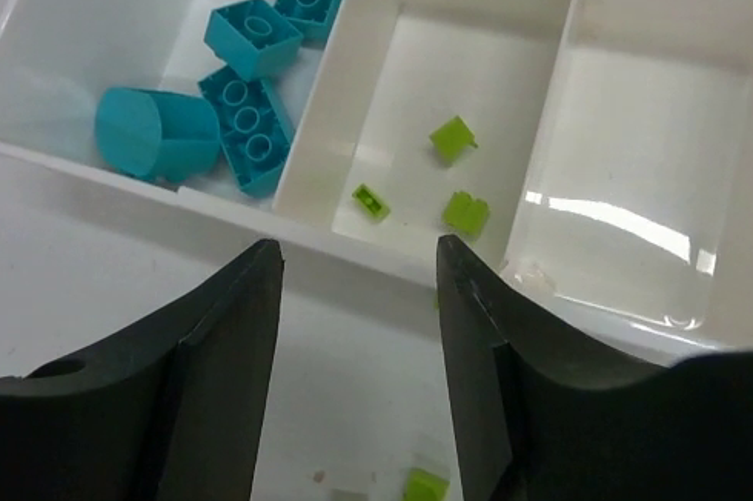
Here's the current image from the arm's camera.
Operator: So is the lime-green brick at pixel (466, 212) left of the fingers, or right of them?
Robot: The lime-green brick at pixel (466, 212)? right.
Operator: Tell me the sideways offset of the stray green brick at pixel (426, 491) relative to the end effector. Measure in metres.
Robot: Maybe 0.024 m to the right.
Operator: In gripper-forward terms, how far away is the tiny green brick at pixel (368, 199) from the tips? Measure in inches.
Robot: About 3.4 in, forward only.
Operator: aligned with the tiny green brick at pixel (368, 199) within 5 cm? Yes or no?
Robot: no
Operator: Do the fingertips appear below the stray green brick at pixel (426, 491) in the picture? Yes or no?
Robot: No.
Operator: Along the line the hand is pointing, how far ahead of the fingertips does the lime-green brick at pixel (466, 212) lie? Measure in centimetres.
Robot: 7.1 cm in the pointing direction.
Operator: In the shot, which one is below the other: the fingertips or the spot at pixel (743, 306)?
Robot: The spot at pixel (743, 306) appears below the fingertips in the shot.
